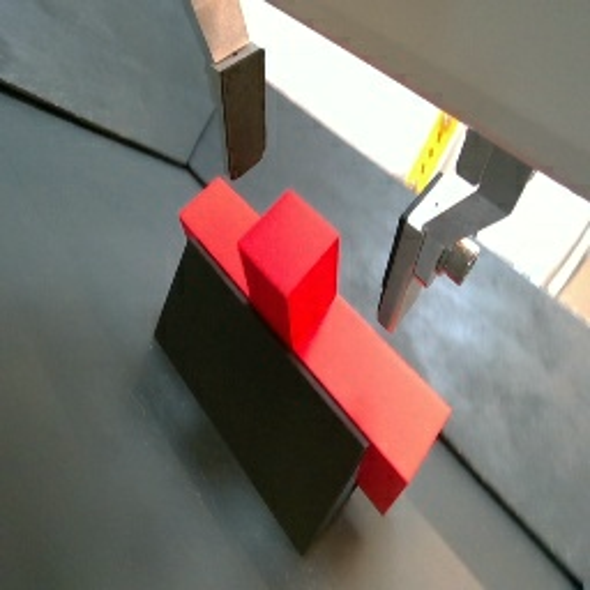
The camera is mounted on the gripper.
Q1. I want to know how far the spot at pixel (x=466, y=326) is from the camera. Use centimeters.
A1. approximately 39.0 centimeters

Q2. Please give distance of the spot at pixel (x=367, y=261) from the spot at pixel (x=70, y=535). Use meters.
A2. approximately 0.375 meters

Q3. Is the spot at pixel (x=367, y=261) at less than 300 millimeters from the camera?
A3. no

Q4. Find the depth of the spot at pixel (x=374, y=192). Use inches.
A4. approximately 19.1 inches

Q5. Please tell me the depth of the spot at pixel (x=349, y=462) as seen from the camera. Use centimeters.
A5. approximately 14.5 centimeters

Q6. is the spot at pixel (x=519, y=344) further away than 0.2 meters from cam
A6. yes

